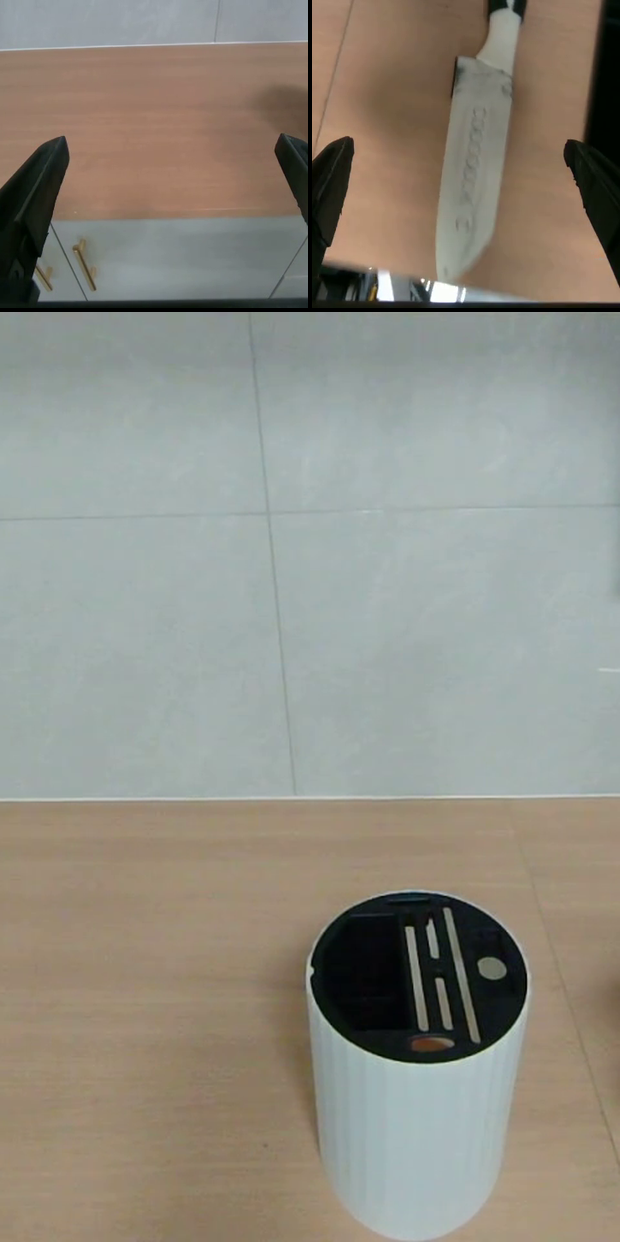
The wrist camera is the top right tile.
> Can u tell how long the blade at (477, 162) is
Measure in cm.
14.7
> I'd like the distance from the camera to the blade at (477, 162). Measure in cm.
19.1
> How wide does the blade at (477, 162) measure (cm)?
3.9
